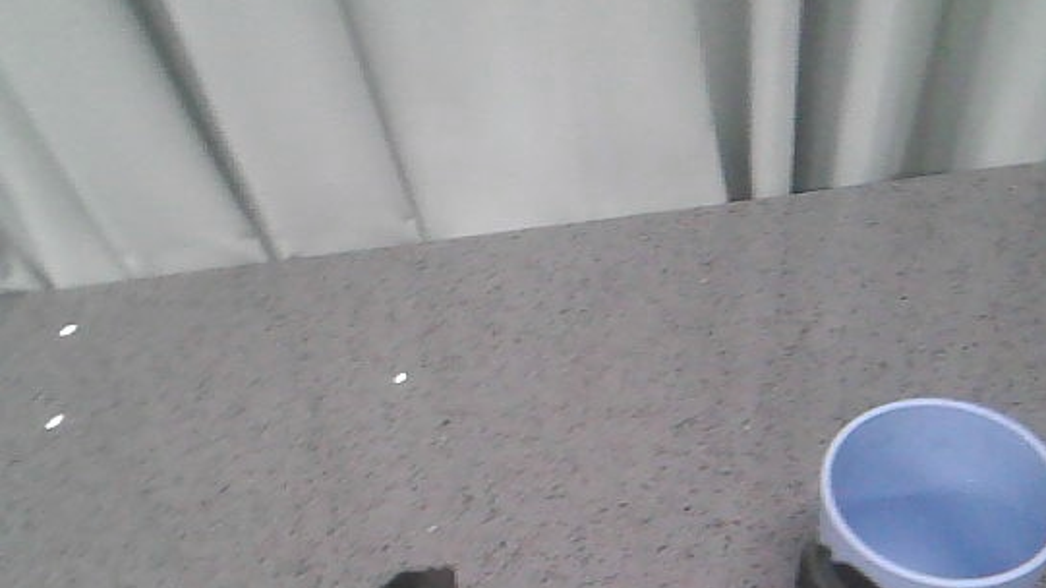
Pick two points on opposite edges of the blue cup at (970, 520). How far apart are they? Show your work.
Physical size ≈ 7.9 cm
Edges: (844, 431), (1041, 571)
Apparent size = √((1041 − 844)² + (571 − 431)²) = 242 px
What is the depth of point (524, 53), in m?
0.53
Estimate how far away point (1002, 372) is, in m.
0.49
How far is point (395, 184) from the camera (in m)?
0.58
